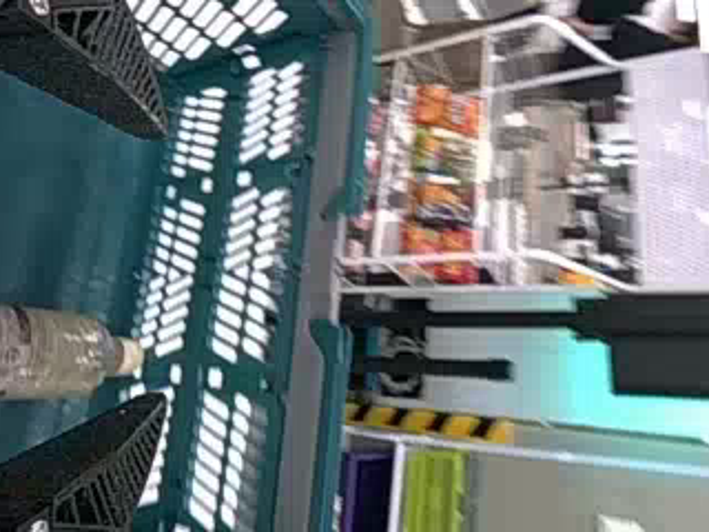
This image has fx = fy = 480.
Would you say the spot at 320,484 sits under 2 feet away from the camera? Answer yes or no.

yes

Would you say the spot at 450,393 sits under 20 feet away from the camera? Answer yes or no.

yes

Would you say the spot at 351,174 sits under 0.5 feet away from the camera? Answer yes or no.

no

